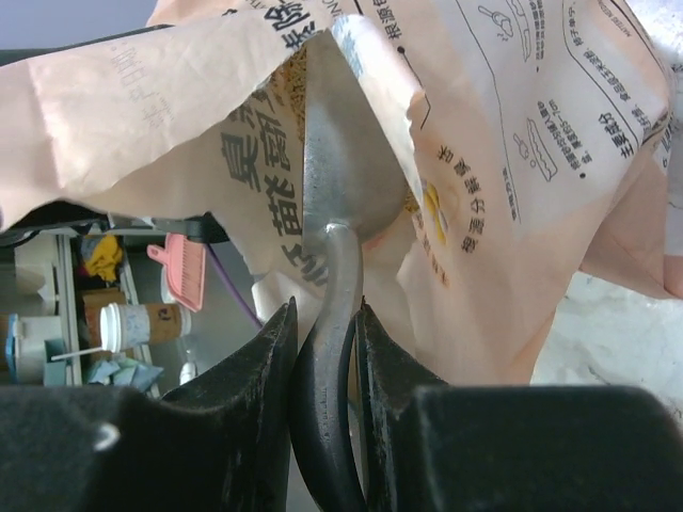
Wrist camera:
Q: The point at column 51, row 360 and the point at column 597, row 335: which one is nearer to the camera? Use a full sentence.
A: Of the point at column 51, row 360 and the point at column 597, row 335, the camera is closer to the point at column 597, row 335.
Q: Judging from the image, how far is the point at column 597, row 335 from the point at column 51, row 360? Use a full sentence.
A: In the real scene, the point at column 597, row 335 and the point at column 51, row 360 are separated by 2.425 m, point to point.
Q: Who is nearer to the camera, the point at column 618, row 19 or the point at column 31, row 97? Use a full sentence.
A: In the depth comparison of the point at column 618, row 19 and the point at column 31, row 97, the closer one is the point at column 31, row 97.
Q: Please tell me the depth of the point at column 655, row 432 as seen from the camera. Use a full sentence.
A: The depth of the point at column 655, row 432 is 0.031 m.
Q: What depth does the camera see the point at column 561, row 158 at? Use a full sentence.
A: The picture puts the point at column 561, row 158 at a depth of 0.139 m.
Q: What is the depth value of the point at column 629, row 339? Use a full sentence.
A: The point at column 629, row 339 sits 0.223 m from the camera.
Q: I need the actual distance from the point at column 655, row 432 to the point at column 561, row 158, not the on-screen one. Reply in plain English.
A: Straight-line distance, the point at column 655, row 432 to the point at column 561, row 158: 0.128 m.
